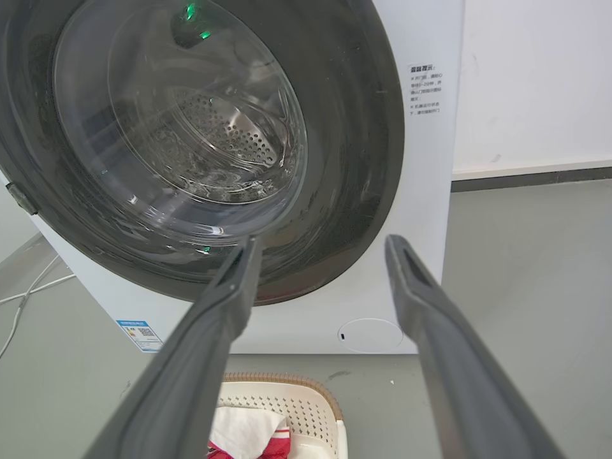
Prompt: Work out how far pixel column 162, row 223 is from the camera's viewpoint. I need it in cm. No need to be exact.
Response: 47

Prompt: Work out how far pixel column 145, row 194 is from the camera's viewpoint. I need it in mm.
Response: 463

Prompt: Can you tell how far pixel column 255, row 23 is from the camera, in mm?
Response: 273

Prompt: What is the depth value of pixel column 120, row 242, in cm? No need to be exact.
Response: 46

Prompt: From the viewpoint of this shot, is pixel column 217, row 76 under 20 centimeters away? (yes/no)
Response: No

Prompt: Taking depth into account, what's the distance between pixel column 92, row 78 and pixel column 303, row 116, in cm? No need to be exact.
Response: 26

